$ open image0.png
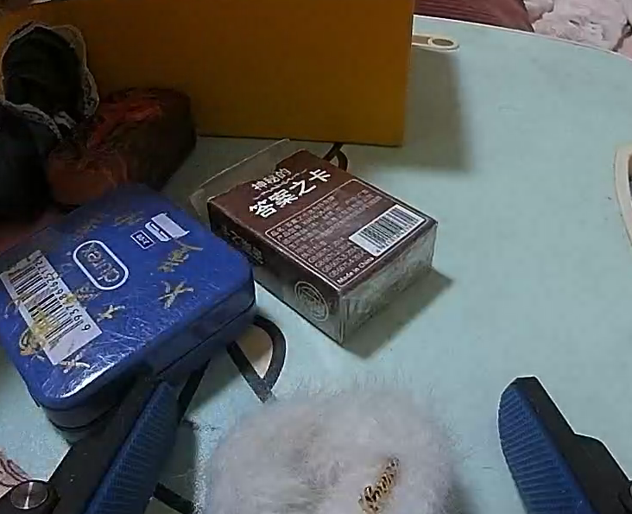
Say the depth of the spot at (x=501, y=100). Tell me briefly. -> Maybe 0.242 meters.
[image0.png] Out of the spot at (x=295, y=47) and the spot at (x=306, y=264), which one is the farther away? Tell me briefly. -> Farther: the spot at (x=295, y=47)
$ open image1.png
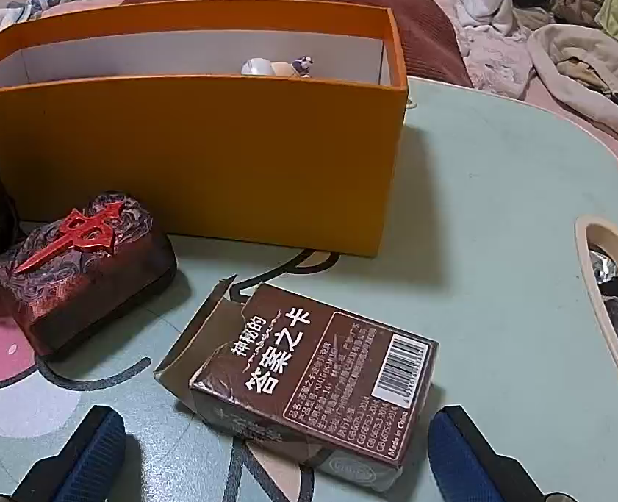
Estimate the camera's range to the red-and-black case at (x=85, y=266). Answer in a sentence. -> The camera is 0.126 meters from the red-and-black case at (x=85, y=266).
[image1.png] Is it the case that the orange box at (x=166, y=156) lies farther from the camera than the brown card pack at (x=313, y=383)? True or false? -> true
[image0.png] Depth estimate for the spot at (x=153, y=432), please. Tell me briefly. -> 0.096 meters or so.
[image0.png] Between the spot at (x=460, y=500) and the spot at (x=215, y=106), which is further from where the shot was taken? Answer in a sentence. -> The spot at (x=215, y=106) lies farther out.
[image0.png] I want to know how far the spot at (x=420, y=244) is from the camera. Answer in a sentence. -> That's 0.152 meters.
